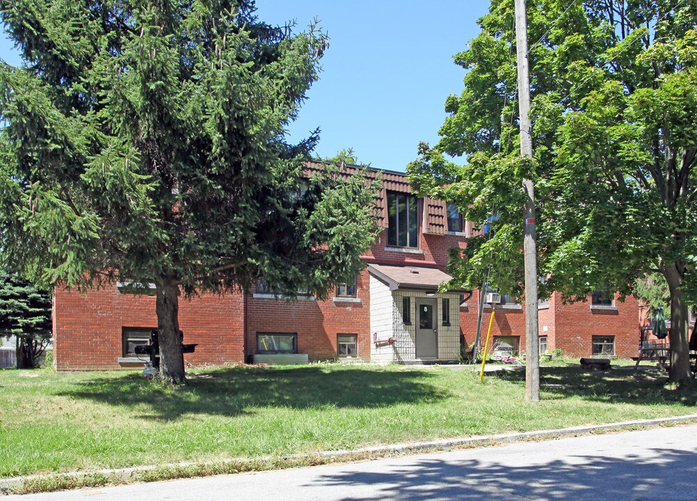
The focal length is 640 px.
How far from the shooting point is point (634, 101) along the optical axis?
1275 cm

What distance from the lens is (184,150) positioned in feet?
39.4

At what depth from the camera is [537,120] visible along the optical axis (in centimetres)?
1393

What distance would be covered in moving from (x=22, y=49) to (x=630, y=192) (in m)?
12.7

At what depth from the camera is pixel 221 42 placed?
12.8 meters

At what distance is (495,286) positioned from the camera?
1498cm

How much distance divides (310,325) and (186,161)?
36.1 feet

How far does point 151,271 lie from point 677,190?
11914 mm

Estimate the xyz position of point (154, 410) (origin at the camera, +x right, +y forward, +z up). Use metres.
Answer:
(-3.39, 11.19, -2.78)

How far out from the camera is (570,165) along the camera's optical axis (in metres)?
13.5

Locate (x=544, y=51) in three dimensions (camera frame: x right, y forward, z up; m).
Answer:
(4.60, 15.09, 4.68)

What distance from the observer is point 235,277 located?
14.5 m

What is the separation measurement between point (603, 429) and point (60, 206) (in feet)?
31.4

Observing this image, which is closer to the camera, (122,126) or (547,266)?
(122,126)

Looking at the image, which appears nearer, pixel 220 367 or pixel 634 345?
pixel 220 367

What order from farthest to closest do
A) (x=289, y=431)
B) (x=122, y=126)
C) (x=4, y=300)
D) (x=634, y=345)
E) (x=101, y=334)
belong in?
(x=634, y=345)
(x=4, y=300)
(x=101, y=334)
(x=122, y=126)
(x=289, y=431)

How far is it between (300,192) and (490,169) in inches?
163

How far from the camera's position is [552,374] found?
60.1ft

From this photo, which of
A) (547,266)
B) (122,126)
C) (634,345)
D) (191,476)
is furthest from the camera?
(634,345)

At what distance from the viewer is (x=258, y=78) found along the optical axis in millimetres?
11516

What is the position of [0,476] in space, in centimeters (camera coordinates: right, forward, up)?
(-386, 712, -250)

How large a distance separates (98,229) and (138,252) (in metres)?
1.09
